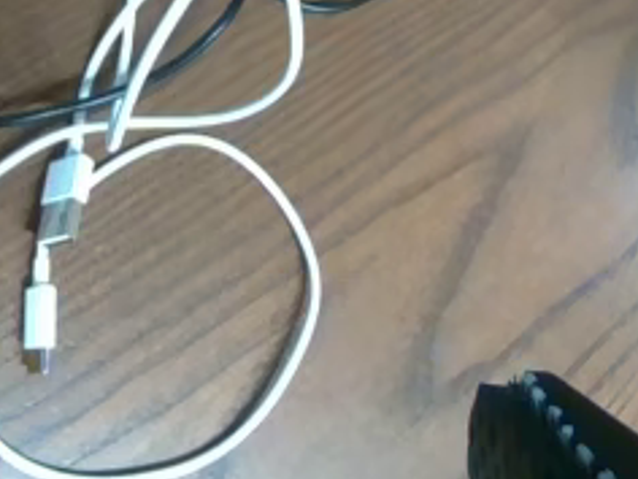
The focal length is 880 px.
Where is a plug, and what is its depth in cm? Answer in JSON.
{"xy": [71, 169], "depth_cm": 25.9}
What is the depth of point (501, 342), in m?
0.308
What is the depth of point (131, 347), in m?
0.257
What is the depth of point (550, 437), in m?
0.084
